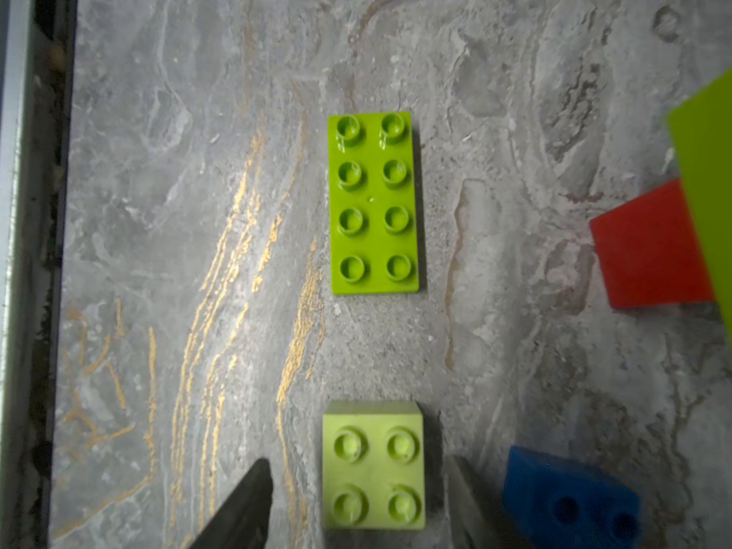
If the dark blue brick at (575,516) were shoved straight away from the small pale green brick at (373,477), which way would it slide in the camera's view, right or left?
Right.
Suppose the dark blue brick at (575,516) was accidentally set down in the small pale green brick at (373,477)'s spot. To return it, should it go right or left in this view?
Right.
